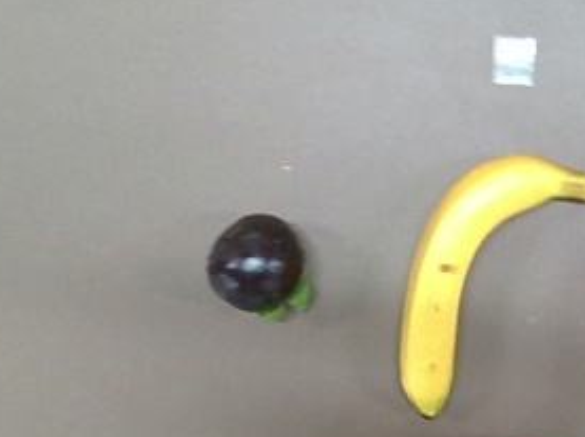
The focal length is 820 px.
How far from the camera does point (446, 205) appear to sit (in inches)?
19.96

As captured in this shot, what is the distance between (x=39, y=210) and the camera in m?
0.588

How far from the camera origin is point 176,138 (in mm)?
566

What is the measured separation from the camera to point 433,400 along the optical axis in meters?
0.522

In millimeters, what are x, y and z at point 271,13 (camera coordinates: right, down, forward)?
(-11, -130, 547)

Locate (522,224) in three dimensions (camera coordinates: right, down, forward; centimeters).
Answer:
(15.2, 0.4, 53.0)

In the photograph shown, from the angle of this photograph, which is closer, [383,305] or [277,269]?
[277,269]

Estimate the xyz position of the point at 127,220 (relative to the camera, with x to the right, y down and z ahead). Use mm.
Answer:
(-109, 3, 577)

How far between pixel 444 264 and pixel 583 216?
0.103 m

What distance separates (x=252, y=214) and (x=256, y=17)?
126mm

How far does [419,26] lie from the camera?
530 mm

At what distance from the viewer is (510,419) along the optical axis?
543 mm

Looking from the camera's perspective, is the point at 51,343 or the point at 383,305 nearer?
the point at 383,305

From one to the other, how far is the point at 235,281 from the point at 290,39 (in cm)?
16.2

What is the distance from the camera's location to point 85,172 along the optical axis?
57.9cm

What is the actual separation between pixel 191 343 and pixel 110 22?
0.714 feet

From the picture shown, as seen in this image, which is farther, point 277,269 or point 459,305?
point 459,305

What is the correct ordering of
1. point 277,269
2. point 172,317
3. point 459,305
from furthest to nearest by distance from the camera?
point 172,317 → point 459,305 → point 277,269

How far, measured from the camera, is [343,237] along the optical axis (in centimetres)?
55.2

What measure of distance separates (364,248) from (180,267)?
0.415 feet

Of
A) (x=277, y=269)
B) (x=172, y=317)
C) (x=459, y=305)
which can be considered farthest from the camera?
(x=172, y=317)

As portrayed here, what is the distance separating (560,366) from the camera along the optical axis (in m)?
0.533

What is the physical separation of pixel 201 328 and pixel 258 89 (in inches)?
6.54
